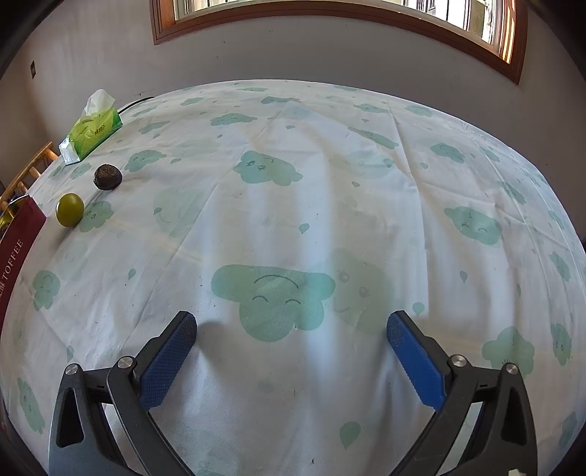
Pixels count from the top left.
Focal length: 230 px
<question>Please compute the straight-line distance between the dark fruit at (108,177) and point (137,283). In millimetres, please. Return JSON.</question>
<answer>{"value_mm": 153}</answer>
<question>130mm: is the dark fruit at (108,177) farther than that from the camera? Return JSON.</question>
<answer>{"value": true}</answer>
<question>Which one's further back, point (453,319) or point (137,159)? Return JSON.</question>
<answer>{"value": "point (137,159)"}</answer>
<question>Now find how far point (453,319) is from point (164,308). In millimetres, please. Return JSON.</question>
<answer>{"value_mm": 174}</answer>
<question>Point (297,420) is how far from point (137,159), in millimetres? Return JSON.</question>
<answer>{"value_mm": 310}</answer>
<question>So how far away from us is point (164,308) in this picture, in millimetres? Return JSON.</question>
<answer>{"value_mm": 114}</answer>
